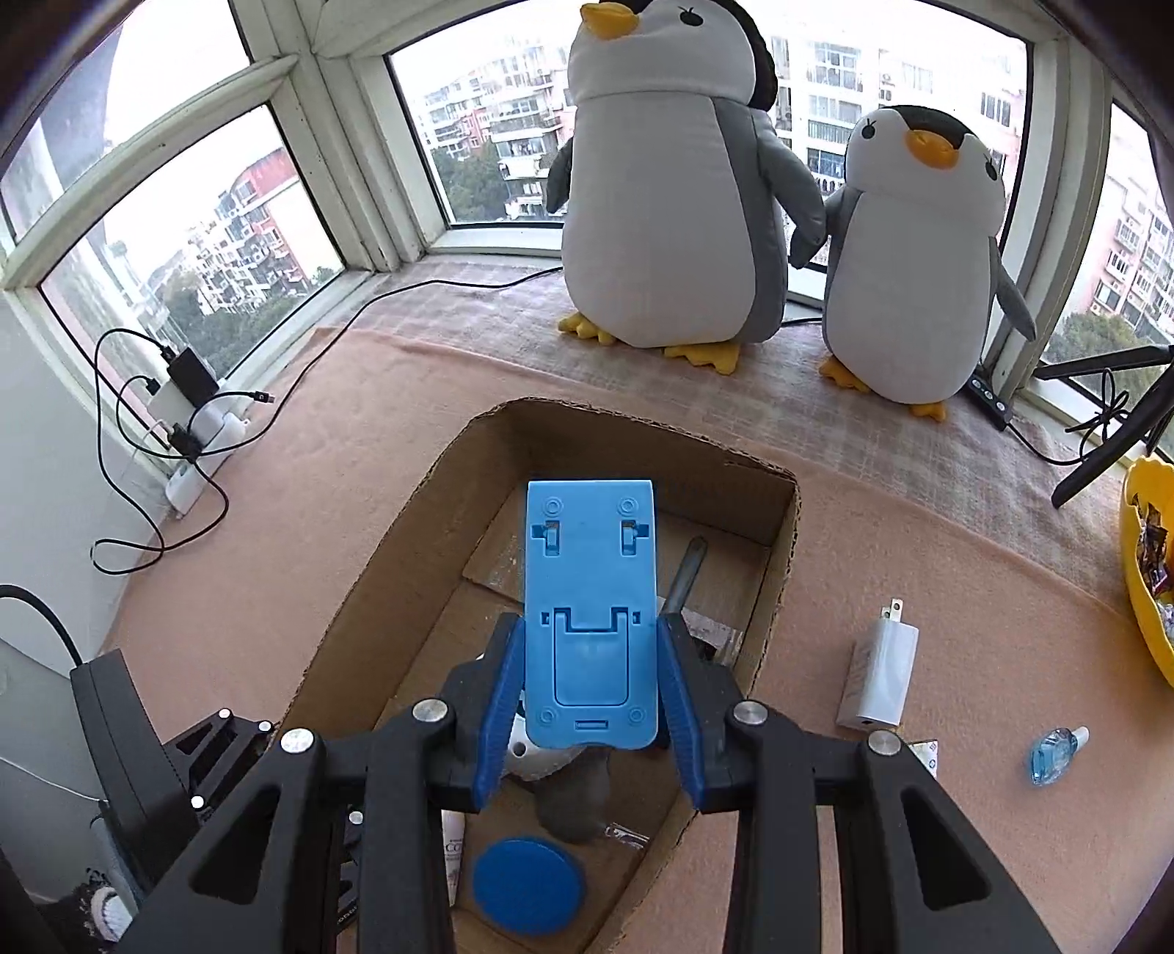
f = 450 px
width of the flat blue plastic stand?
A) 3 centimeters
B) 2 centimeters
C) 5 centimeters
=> A
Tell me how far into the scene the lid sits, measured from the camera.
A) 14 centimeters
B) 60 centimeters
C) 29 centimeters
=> A
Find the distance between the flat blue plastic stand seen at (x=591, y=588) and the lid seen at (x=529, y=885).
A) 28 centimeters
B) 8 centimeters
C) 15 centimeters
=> C
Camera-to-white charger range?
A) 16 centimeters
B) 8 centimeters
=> A
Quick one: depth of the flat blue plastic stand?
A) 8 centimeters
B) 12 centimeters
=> B
